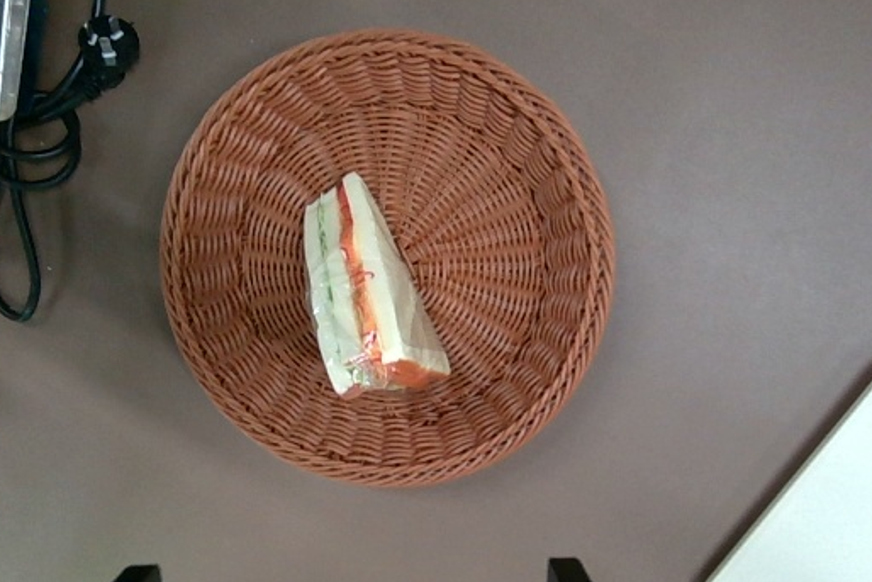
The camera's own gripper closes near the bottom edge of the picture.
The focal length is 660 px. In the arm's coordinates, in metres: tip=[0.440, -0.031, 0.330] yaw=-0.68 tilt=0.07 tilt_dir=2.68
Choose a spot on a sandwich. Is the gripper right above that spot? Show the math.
Sandwich: pixel (363, 291)
Spot straight below the gripper: (449, 348)
Error right in the picture ≈ -0.046 m
Error up in the picture ≈ 0.048 m
Picture right, in the arm's axes = (cos(yaw), sin(yaw)) = (cos(-0.68), sin(-0.68)) = (0.778, -0.629)
Picture up, in the arm's axes = (-sin(yaw), cos(yaw)) = (0.629, 0.778)
Move = error right × picture right + error up × picture up = -0.046 × (0.778, -0.629) + 0.048 × (0.629, 0.778) = (-0.006, 0.066) m
Goal = tip + move = (0.440, -0.031) + (-0.006, 0.066) = (0.434, 0.035) m
Length of the move = √((-0.006)² + 0.066²) = 0.066 m
Lined up (within 0.02 m)? 0.066 ≥ 0.02, so no
